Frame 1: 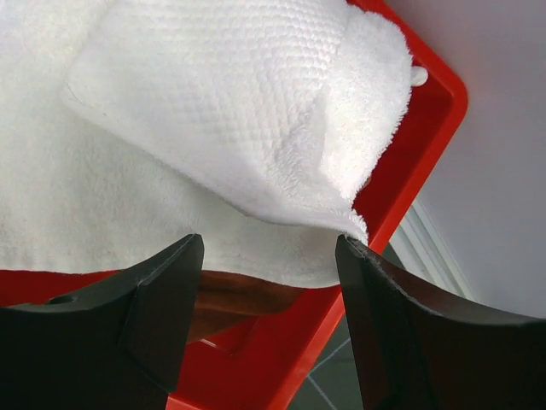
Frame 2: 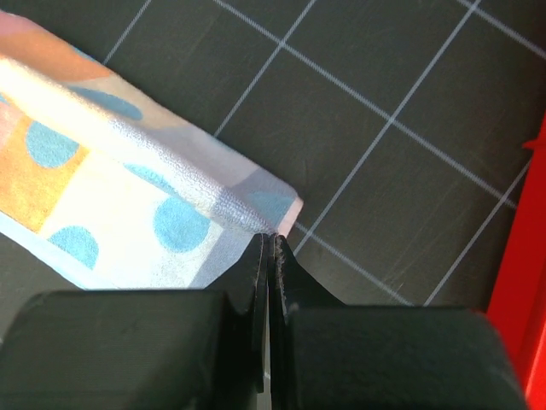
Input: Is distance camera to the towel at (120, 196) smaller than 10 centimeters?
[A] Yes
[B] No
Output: B
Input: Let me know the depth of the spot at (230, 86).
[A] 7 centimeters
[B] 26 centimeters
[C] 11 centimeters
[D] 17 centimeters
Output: B
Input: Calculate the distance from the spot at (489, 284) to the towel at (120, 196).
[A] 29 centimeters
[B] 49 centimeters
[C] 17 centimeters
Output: A
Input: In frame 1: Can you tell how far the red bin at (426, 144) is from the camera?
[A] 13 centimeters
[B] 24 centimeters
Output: B
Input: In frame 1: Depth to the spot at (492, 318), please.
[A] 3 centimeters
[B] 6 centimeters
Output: B
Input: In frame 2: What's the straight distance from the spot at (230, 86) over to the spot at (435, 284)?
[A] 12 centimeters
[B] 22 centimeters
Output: B
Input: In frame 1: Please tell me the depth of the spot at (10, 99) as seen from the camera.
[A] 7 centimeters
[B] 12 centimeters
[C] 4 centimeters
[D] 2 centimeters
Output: B
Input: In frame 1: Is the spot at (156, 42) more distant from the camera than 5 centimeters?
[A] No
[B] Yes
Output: B
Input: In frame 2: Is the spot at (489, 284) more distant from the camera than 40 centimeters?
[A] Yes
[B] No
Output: B
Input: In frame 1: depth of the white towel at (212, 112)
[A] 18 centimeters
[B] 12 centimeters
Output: B
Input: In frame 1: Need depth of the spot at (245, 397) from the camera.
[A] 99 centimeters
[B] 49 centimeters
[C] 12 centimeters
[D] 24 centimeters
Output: D
